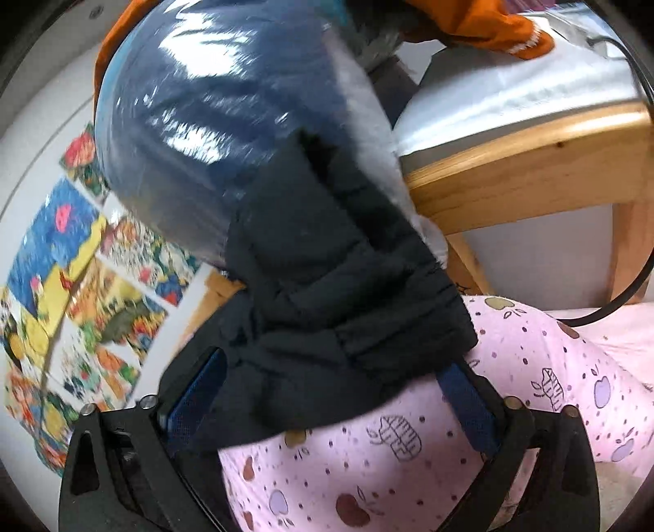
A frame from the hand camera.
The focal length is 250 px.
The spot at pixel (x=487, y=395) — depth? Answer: 6.7 cm
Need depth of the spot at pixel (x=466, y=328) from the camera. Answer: 9.6 cm
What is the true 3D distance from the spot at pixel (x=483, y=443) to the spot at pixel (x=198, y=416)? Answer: 10.3 cm
